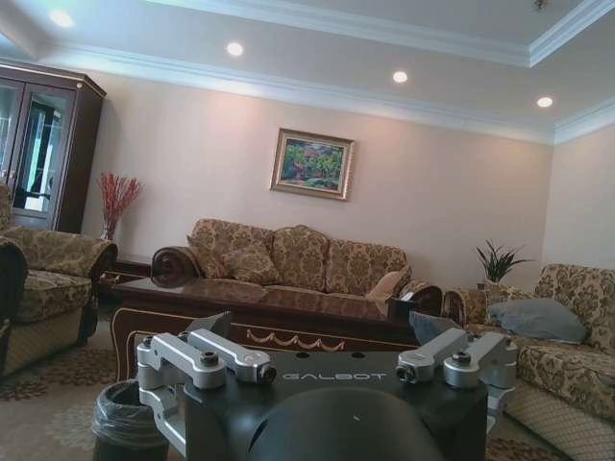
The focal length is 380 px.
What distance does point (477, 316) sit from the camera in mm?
2577

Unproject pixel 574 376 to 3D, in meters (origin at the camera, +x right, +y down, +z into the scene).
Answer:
(1.166, 0.621, 1.603)

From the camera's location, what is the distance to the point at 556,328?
2181mm

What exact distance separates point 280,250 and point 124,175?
174.7cm

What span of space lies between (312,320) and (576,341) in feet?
5.355

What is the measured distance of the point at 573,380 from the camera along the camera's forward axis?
160.6 centimetres

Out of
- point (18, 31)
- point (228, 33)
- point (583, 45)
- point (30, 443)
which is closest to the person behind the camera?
point (30, 443)

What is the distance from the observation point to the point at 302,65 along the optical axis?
3542 mm

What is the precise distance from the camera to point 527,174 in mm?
4017

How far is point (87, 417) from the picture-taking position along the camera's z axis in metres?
1.465

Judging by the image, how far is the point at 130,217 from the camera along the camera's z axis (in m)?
3.727

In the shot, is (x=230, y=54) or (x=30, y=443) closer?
(x=30, y=443)

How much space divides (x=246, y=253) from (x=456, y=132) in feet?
8.413

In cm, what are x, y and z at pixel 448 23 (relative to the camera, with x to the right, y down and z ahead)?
(109.4, -158.1, 281.2)

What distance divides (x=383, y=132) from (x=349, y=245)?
1.296 meters

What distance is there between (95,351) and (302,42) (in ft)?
9.123

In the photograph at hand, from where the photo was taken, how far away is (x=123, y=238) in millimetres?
3706

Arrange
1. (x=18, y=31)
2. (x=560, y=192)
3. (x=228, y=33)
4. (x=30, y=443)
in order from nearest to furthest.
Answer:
(x=30, y=443), (x=228, y=33), (x=18, y=31), (x=560, y=192)

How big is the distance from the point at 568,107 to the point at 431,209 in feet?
5.252

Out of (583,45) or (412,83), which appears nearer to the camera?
(583,45)

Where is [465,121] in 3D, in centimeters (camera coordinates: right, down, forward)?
(173.7, -119.4, 400.3)

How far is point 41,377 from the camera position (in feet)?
5.823
